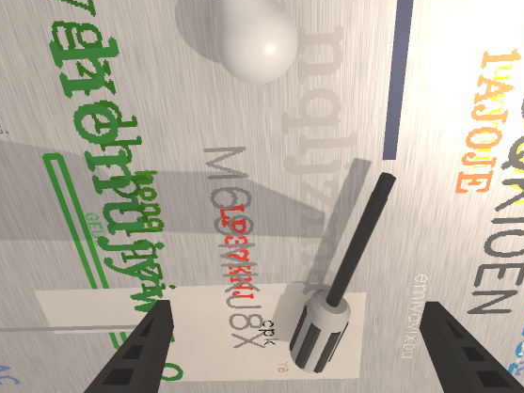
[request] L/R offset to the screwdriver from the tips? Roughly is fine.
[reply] right 2 centimeters
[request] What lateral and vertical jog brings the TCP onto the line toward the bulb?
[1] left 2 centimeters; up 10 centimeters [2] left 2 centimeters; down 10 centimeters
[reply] [1]
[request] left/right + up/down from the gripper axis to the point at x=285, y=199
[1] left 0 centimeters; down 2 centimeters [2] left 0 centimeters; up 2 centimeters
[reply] [2]
